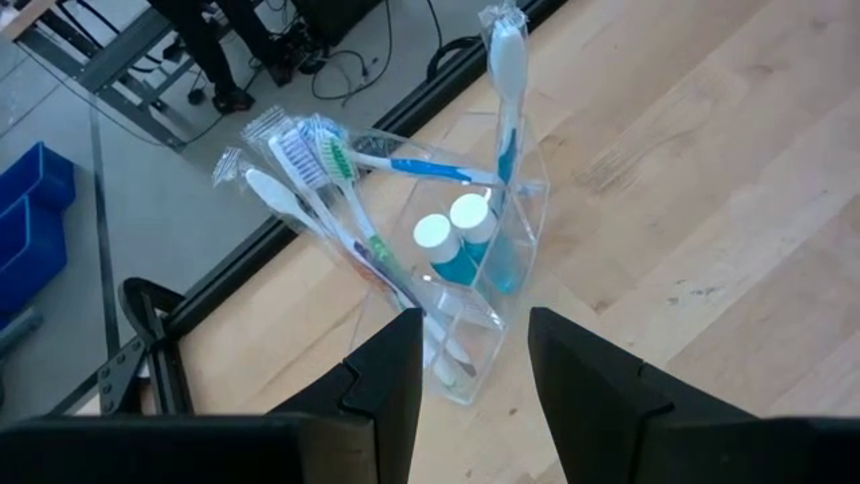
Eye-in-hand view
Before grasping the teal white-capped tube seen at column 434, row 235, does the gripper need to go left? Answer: Yes
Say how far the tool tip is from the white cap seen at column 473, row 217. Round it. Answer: My estimate: 13 centimetres.
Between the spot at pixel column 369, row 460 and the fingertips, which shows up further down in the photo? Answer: The spot at pixel column 369, row 460 is further down in the photo.
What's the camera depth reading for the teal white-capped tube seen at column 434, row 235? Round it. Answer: Looks like 24 centimetres.
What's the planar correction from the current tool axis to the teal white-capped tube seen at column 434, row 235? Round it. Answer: It's 1 centimetre to the left and 2 centimetres down.
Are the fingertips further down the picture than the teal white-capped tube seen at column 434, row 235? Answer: Yes.
